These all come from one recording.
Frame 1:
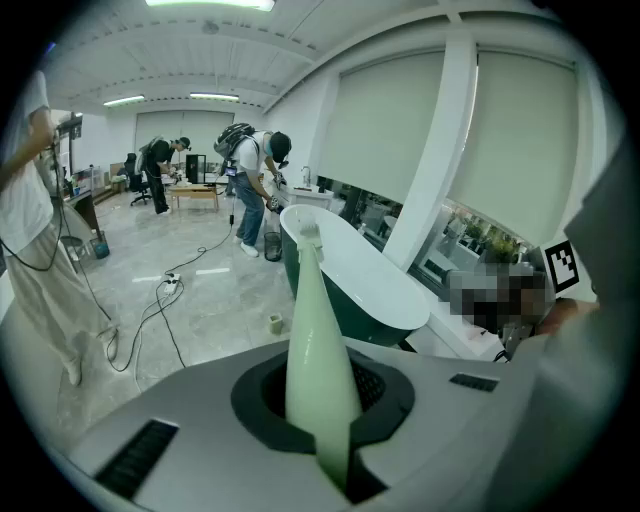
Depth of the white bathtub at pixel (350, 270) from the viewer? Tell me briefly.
Approximately 134 cm.
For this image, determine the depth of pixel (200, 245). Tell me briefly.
152 cm from the camera.
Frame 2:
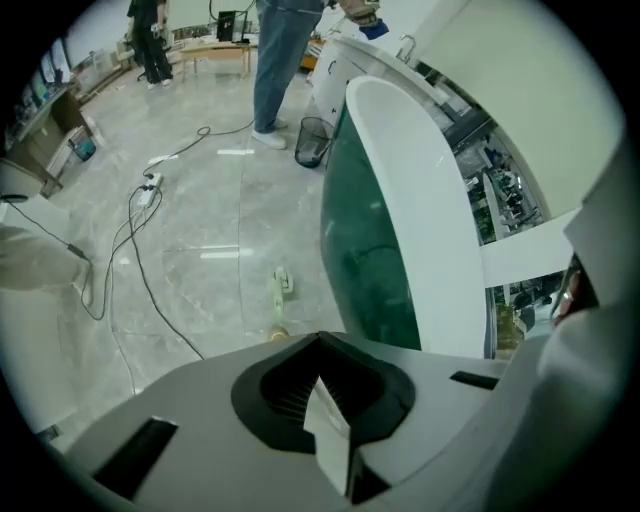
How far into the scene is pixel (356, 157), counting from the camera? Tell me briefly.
Around 31 cm.
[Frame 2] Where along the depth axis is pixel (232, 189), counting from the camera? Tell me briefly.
75 cm from the camera.
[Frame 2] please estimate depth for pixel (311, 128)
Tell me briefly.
Estimated at 73 cm.
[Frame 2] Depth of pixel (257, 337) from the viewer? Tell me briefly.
Somewhere near 66 cm.
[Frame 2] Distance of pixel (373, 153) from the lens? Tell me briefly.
28 cm.
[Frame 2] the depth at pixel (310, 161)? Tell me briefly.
Maybe 91 cm.
